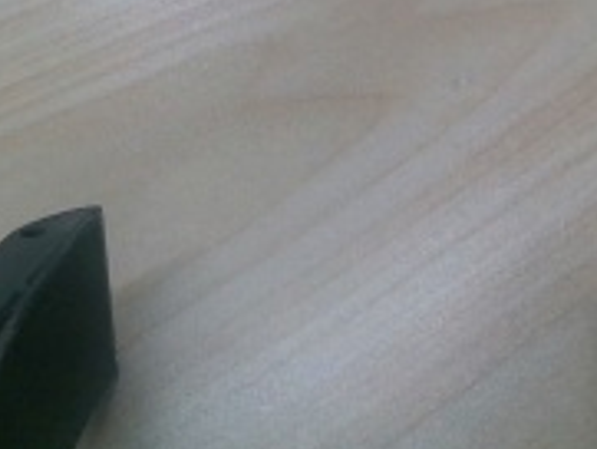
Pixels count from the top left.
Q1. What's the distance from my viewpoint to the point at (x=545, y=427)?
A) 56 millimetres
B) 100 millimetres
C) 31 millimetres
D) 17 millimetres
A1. B

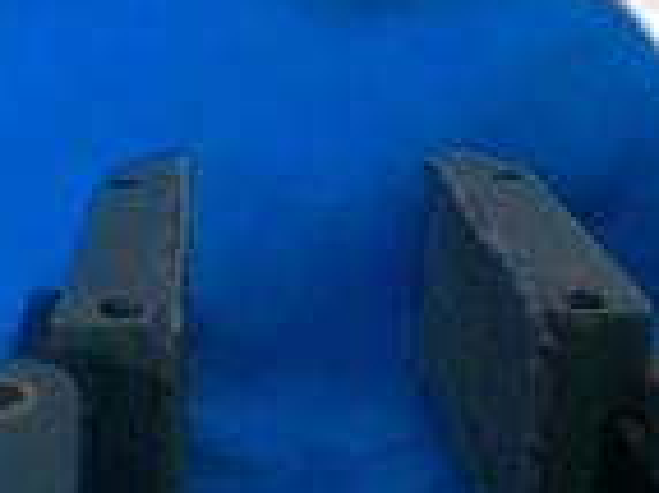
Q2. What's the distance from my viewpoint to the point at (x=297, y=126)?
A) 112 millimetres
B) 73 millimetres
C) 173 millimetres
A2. A

